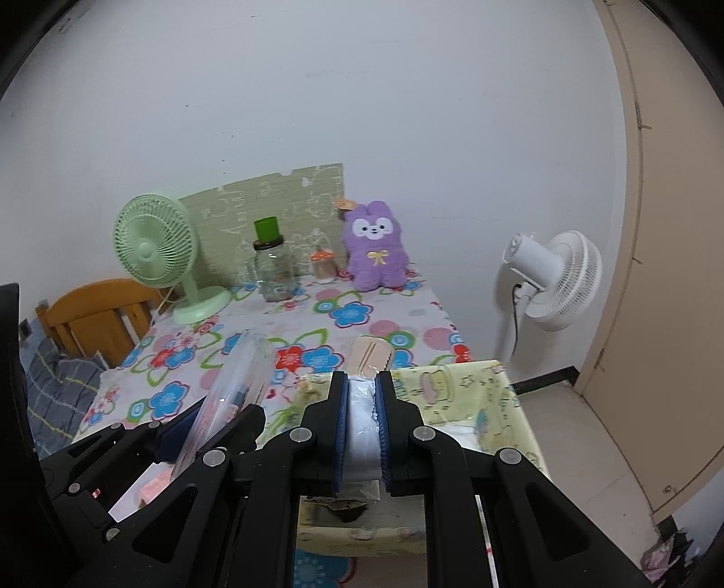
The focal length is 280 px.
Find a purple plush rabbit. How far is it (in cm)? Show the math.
Location: (370, 235)
Edges: (348, 250), (401, 241)
Span in pixels = √((401 - 348)² + (250 - 241)²) = 54 px
Real span ≈ 12.4 cm
Distance = focal length × real span / span in pixels = 280 × 12.4 / 54 = 64.3 cm
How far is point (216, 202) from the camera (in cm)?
63.3
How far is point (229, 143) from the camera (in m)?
0.559
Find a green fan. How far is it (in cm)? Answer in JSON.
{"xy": [154, 235], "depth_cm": 43.6}
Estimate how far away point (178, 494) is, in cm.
4.9
